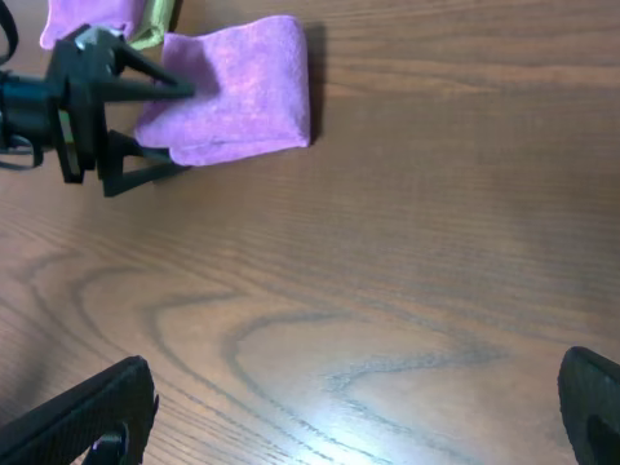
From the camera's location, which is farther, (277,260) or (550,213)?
(277,260)

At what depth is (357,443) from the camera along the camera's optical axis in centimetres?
26.1

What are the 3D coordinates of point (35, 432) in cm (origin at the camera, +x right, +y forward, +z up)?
(-4.3, 7.0, -3.2)

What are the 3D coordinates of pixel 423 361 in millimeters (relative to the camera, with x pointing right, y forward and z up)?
(71, 257, -80)

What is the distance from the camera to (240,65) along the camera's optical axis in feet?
1.190

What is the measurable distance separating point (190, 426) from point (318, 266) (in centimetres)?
15.5

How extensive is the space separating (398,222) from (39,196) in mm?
448

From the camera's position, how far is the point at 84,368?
398 mm

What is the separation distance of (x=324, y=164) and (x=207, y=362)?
18.1cm

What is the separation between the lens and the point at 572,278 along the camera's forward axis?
0.753 feet

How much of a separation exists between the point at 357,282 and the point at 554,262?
0.127 meters

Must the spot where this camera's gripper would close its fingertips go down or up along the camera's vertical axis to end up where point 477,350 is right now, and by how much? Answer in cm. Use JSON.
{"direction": "down", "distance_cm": 3.7}

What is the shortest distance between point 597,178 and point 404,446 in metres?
0.200

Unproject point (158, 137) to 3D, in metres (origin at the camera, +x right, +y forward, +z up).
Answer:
(-0.132, 0.379, 0.083)

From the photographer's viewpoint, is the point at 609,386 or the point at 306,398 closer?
the point at 609,386

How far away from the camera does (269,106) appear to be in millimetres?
342

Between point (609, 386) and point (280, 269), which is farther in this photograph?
point (280, 269)

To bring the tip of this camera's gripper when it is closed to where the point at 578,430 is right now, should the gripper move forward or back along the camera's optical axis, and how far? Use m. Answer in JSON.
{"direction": "back", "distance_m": 0.017}

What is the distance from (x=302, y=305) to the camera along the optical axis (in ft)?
1.016

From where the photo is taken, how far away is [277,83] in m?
0.346

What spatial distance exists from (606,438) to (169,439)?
32.9 centimetres

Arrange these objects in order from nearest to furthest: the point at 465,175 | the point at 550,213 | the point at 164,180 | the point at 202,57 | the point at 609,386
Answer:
the point at 609,386 < the point at 550,213 < the point at 465,175 < the point at 202,57 < the point at 164,180

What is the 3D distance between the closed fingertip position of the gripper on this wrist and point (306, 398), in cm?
20.8

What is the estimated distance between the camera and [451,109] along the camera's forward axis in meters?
0.301

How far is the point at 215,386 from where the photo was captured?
0.324 meters

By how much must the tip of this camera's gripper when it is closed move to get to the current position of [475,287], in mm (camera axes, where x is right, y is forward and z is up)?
(96, 160, 0)

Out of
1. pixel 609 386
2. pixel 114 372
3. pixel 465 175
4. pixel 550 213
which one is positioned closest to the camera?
pixel 609 386
